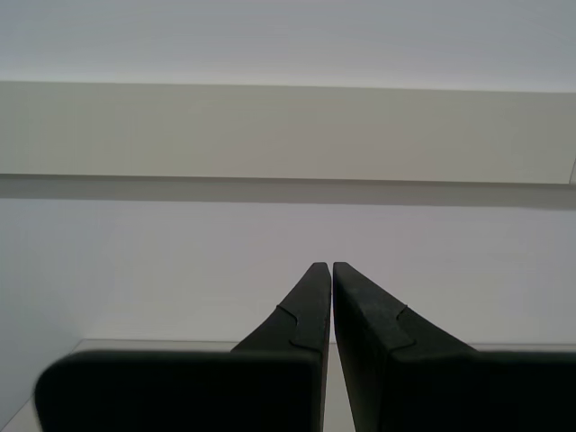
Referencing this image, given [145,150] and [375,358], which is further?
[145,150]

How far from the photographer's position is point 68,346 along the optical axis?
609 mm

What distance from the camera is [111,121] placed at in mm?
465

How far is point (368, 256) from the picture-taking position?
572 millimetres

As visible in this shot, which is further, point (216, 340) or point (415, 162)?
point (216, 340)

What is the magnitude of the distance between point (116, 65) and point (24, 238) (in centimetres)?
31.0

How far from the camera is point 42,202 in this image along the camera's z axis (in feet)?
1.746

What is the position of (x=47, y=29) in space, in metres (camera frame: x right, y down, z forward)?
(-0.327, -0.249, 0.463)

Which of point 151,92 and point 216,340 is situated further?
point 216,340

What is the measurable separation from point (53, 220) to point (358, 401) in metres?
0.607

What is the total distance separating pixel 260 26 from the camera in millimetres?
470

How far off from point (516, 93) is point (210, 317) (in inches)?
22.49

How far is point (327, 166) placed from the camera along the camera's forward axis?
0.495 meters

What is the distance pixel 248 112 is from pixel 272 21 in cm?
12.7

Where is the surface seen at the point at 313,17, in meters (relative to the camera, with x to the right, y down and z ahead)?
(0.025, -0.267, 0.469)

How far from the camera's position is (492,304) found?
1.990 ft

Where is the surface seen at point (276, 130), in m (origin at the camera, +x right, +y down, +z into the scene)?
(-0.025, -0.117, 0.475)

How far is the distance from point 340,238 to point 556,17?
42.4 centimetres

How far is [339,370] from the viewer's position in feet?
1.838

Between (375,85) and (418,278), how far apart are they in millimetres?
316

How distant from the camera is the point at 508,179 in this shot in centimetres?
51.4

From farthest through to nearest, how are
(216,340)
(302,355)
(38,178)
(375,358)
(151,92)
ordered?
(216,340)
(38,178)
(151,92)
(375,358)
(302,355)

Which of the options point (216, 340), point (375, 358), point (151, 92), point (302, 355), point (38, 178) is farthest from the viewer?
point (216, 340)
